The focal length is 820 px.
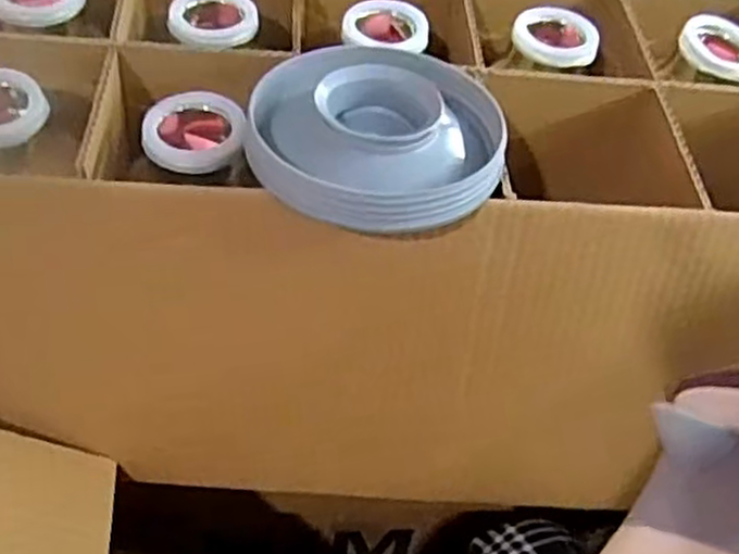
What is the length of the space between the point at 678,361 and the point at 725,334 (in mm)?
30

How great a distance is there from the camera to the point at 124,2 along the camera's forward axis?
53.3cm

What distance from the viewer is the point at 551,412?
0.493m

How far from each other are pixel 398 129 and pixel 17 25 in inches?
10.44

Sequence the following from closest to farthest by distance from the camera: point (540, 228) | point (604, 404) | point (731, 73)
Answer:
point (540, 228) → point (604, 404) → point (731, 73)

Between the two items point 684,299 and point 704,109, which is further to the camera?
point 704,109

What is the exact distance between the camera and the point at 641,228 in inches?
17.64

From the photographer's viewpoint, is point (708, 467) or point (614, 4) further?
point (614, 4)

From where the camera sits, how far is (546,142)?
55.1 centimetres

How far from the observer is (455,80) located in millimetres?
464

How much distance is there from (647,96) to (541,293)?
0.150m

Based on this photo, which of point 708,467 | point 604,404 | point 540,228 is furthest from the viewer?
point 604,404

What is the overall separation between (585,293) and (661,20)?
243mm

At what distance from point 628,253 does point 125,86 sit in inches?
12.41

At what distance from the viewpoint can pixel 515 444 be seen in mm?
498

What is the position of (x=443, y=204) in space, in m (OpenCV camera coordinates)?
(0.038, -0.037, 0.423)

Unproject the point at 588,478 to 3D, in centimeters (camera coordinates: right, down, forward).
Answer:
(13.5, 12.4, 50.5)

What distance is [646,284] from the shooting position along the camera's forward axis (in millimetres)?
461

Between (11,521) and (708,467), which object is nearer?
(708,467)

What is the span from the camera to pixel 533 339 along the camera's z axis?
476 millimetres

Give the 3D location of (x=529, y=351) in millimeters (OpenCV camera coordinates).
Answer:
(94, 43, 478)

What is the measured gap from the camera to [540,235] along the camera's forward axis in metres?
0.447

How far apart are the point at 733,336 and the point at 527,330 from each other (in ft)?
0.394
